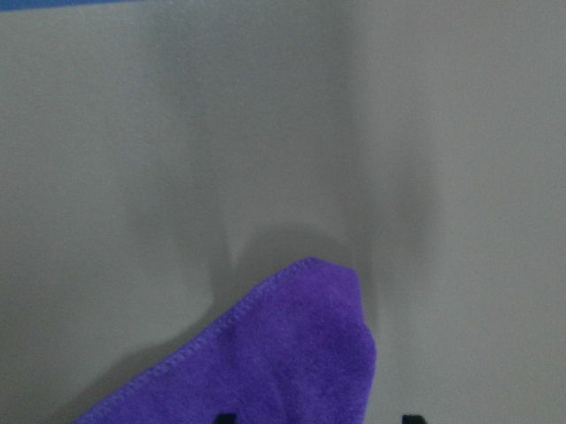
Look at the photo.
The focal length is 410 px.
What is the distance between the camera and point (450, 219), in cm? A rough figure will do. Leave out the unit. 20
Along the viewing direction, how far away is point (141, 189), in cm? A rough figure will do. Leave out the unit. 18
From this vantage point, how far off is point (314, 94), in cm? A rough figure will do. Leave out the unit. 19
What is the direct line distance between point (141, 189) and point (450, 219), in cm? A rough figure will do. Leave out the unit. 15
